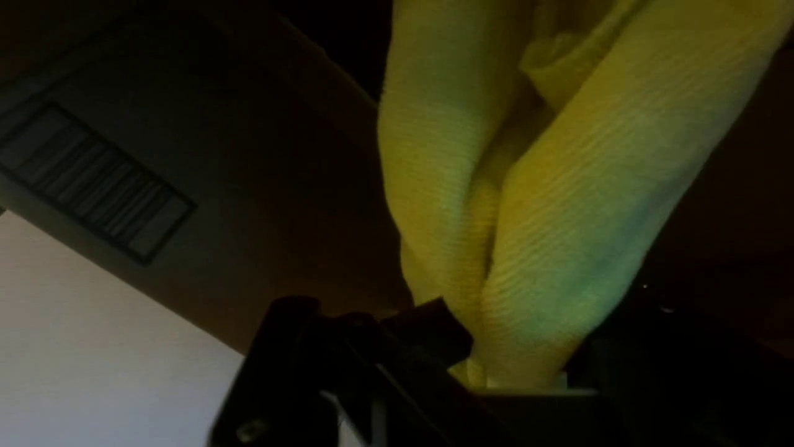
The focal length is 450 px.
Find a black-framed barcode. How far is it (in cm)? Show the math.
Pixel: (99, 186)
Opposite edges: (63, 213), (110, 142)
Span in pixels = √((110 − 63)² + (213 − 142)²) = 85 px
True span ≈ 4.0 cm
Distance from the camera = focal length × true span / span in pixels = 450 × 4.0 / 85 = 21.2 cm
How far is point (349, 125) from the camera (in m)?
0.322
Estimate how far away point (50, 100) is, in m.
0.208
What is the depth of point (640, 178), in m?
0.098
